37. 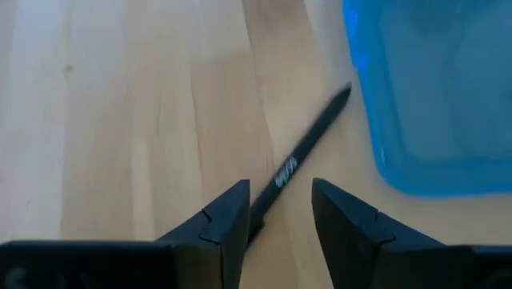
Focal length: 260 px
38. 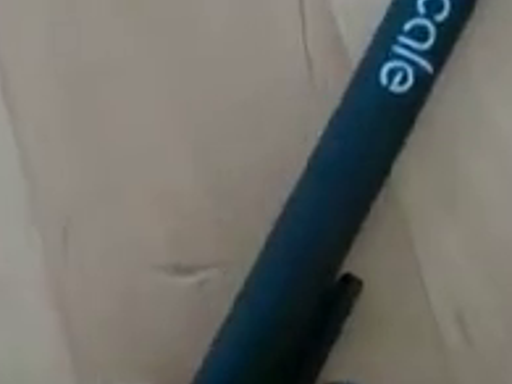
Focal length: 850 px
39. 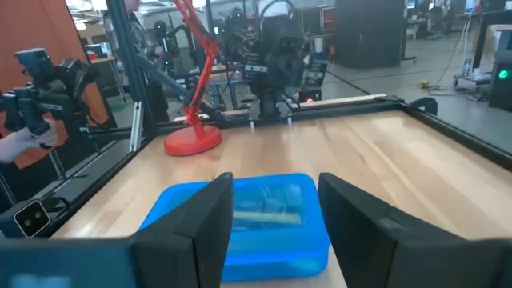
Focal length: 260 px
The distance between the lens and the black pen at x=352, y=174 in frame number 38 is 10 cm.
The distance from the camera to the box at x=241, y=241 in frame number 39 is 26 cm.
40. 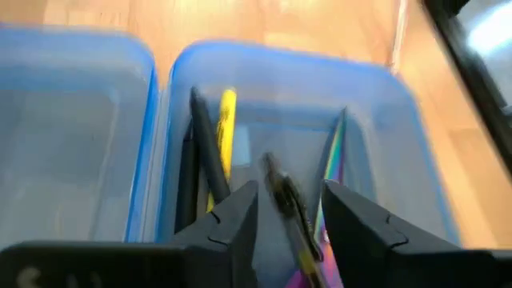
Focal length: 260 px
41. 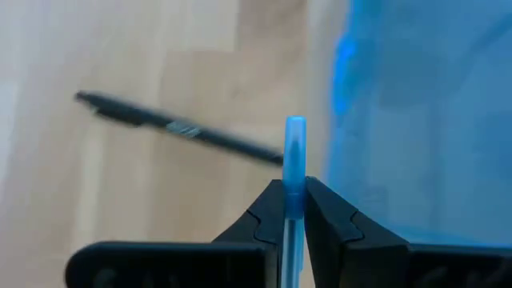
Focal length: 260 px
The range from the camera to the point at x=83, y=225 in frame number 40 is 12 cm.
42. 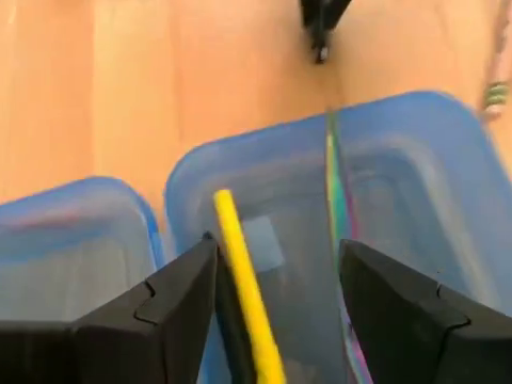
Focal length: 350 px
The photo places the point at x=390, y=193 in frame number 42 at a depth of 18 cm.
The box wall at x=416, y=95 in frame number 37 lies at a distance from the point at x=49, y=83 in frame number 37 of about 27 cm.
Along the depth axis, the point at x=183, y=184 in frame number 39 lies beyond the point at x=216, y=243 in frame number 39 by 30 cm.
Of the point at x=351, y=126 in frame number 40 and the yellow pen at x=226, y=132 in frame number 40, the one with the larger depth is the point at x=351, y=126 in frame number 40.
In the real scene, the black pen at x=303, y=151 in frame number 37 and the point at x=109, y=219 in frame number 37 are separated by 13 cm, point to point.
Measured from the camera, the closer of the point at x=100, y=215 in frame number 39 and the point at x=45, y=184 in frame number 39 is the point at x=100, y=215 in frame number 39.
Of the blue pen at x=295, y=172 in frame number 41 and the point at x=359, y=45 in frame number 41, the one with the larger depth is the point at x=359, y=45 in frame number 41.
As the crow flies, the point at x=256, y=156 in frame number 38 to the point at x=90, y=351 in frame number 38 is 3 cm.
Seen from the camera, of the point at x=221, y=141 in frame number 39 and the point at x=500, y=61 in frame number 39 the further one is the point at x=500, y=61 in frame number 39.
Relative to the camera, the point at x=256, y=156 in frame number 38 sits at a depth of 11 cm.
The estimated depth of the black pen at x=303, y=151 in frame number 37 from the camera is 16 cm.
